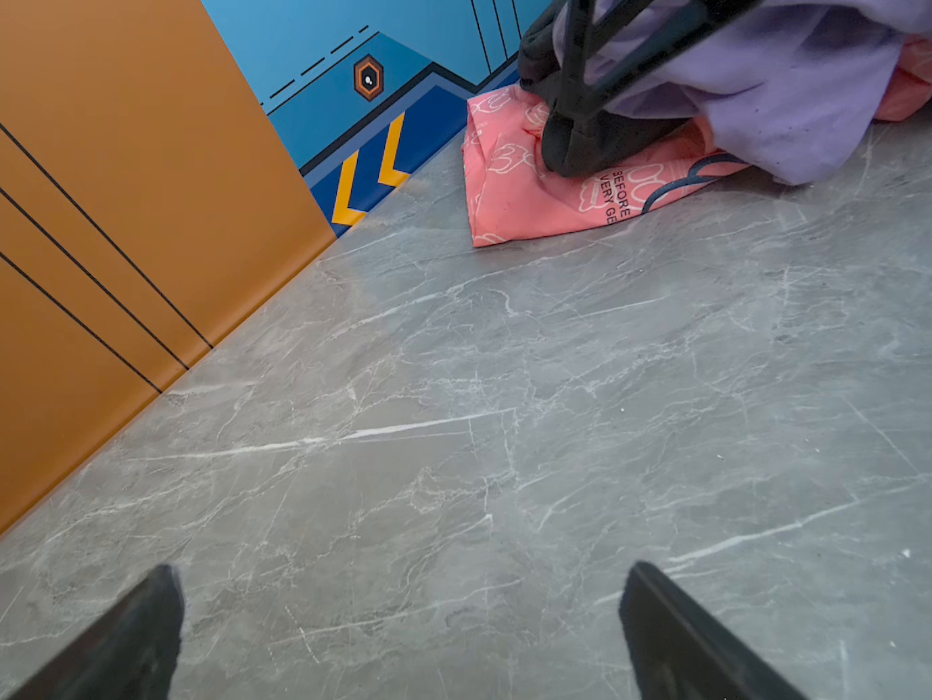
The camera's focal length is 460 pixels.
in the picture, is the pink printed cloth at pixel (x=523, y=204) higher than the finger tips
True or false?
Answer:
True
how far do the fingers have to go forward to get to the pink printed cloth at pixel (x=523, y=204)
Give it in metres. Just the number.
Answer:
0.341
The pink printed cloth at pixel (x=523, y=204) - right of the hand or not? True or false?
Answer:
True
